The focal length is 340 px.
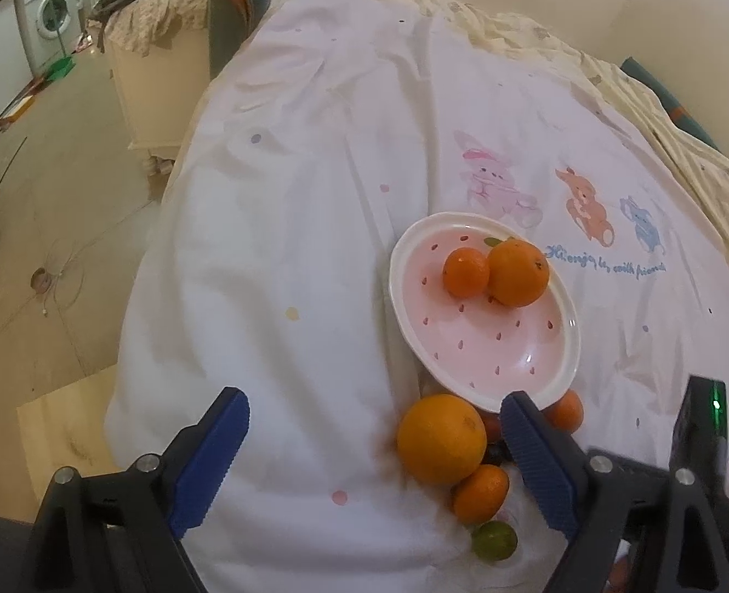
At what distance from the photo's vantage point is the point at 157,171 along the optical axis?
2.759 ft

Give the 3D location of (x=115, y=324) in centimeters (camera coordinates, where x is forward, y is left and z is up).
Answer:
(65.9, 60.7, -6.5)

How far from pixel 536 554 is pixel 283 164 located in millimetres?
386

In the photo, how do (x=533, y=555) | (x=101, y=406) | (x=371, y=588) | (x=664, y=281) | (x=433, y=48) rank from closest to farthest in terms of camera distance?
(x=371, y=588), (x=533, y=555), (x=664, y=281), (x=101, y=406), (x=433, y=48)

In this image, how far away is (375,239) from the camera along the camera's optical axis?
0.937ft

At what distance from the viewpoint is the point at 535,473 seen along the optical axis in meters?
0.08

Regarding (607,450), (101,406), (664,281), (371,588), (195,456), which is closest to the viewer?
(195,456)

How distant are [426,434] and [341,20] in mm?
659

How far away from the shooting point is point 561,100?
58.9cm

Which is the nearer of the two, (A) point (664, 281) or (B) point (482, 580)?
(B) point (482, 580)

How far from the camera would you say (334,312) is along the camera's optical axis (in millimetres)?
239

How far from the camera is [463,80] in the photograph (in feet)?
1.59

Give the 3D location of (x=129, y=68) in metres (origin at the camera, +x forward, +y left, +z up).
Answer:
(0.508, 0.556, 0.533)

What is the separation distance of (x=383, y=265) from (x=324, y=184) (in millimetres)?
92

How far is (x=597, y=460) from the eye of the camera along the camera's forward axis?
64 millimetres

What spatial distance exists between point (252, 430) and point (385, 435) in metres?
0.09

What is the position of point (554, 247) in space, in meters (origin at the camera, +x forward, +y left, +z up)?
(0.348, -0.222, 0.058)

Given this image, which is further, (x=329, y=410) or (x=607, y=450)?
(x=607, y=450)

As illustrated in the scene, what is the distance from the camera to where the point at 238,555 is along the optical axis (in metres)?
0.15

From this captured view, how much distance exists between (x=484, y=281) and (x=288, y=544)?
24.8 centimetres

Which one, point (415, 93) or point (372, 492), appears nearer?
point (372, 492)

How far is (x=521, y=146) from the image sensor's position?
433 mm

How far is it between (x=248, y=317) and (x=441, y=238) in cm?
18.9
